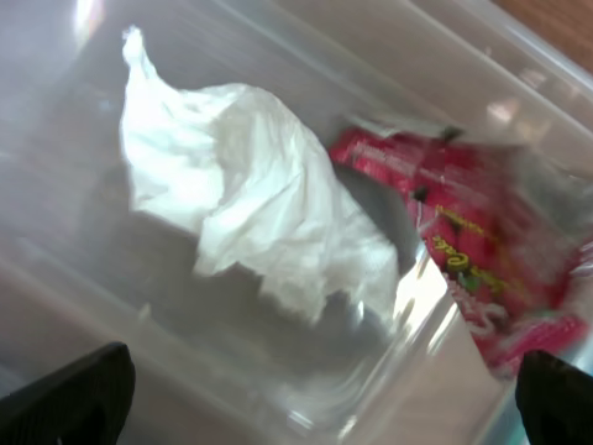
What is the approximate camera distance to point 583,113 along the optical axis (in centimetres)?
21.7

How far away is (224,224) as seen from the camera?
179 mm

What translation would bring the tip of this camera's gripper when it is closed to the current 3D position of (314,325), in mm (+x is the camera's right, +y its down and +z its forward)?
(4, 22, 121)

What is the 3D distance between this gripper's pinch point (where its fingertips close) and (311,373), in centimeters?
13.0

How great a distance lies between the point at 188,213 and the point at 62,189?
84 mm

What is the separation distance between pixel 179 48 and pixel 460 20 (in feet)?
0.52

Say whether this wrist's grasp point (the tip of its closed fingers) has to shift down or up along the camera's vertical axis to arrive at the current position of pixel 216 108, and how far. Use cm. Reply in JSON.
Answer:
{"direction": "up", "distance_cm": 8.5}

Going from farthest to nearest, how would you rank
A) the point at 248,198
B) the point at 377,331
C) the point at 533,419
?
the point at 377,331 → the point at 248,198 → the point at 533,419

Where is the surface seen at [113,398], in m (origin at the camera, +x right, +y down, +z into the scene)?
(-0.040, 0.038, 0.090)

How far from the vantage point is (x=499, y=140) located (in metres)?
0.22

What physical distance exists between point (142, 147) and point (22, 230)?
0.290ft

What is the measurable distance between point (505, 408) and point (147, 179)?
22.5 cm

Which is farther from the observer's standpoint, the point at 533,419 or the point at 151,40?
the point at 151,40

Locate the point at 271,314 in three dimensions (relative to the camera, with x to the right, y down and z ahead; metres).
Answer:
(-0.013, 0.050, 0.218)

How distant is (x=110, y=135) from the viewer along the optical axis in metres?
0.23

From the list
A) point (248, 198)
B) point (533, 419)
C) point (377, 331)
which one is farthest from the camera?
point (377, 331)

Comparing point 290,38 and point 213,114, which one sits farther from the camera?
point 290,38

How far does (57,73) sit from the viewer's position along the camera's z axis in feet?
0.75

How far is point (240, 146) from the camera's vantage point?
0.568 ft

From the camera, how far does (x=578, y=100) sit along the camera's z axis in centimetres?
21.7

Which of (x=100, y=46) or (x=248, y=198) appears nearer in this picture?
(x=248, y=198)

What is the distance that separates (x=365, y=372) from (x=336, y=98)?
151mm

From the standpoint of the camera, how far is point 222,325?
0.718 feet

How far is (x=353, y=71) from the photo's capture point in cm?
22.2

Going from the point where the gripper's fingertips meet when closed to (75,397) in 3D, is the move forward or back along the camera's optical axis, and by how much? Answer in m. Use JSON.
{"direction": "back", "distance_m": 0.018}

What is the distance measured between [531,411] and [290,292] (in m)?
0.12

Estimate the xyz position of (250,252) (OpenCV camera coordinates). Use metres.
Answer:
(-0.020, 0.014, 0.181)
